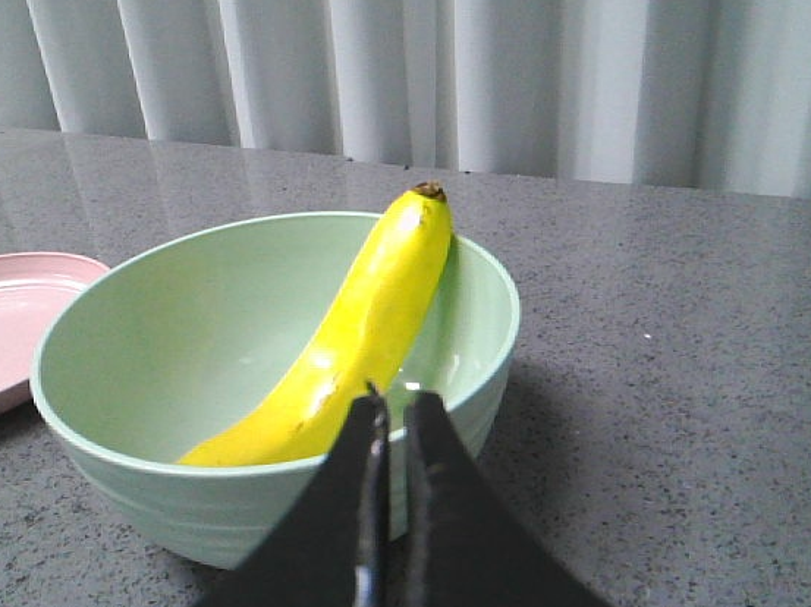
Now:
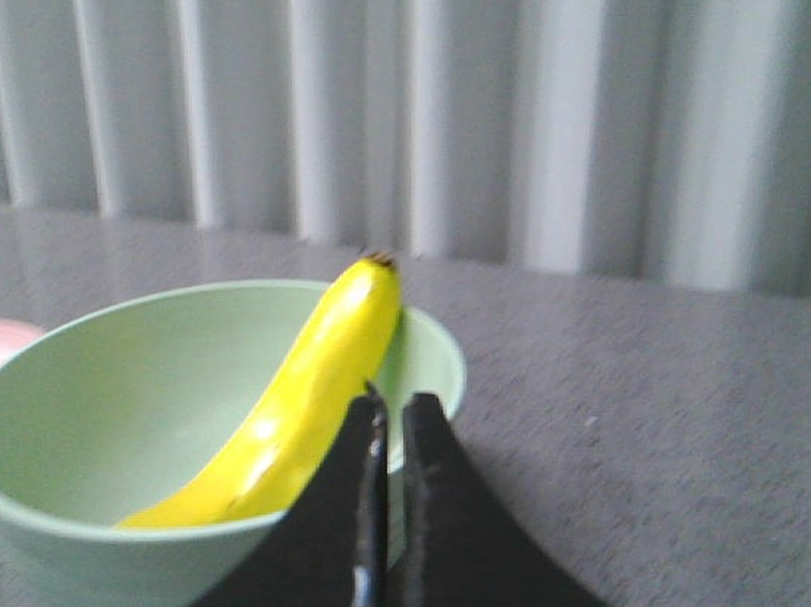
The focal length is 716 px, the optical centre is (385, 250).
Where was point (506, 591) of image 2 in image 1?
on the gripper
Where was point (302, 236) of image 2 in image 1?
[346, 155]
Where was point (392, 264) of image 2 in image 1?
[441, 194]
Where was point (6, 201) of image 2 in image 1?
[53, 128]
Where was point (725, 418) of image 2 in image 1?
[787, 331]
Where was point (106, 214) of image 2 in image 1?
[151, 139]
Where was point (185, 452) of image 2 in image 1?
[248, 378]
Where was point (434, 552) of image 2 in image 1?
on the gripper
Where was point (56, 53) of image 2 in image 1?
out of view
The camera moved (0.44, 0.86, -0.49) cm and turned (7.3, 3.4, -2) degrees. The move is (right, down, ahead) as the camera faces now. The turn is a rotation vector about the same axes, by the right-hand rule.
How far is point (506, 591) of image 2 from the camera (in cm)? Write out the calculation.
In image 1: it moves with the camera, so can't triangulate
Depth by eye ≈ 6.5 cm
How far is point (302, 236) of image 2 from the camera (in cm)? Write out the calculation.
In image 1: (346, 155)
Lens distortion: small
Without the rotation = (346, 155) rotated by (-7.3, -3.4, 2) degrees = (305, 245)
Shift in y = 245 − 236 = 9 px, too small to triangulate
Depth by eye ≈ 79.1 cm
